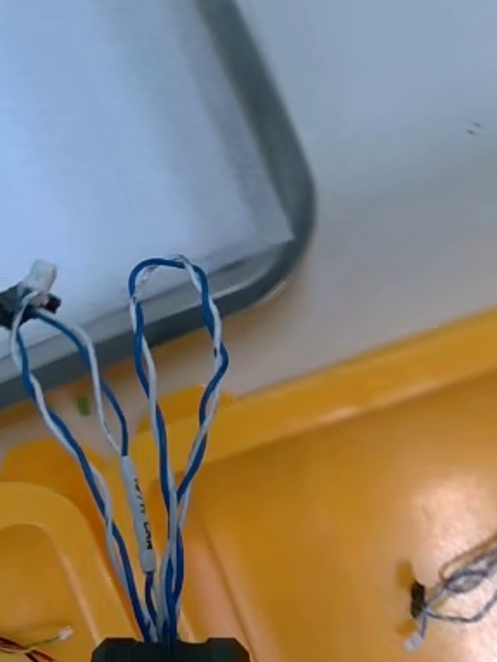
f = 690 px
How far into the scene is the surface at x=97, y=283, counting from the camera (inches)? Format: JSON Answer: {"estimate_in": 10.5}
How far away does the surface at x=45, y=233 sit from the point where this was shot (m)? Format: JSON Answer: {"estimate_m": 0.261}
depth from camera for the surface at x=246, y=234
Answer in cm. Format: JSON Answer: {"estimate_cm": 26.6}
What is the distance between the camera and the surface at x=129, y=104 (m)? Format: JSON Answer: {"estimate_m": 0.255}
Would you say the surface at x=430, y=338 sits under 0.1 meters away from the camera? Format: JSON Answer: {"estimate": false}
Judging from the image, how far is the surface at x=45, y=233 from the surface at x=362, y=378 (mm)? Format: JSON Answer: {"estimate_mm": 133}
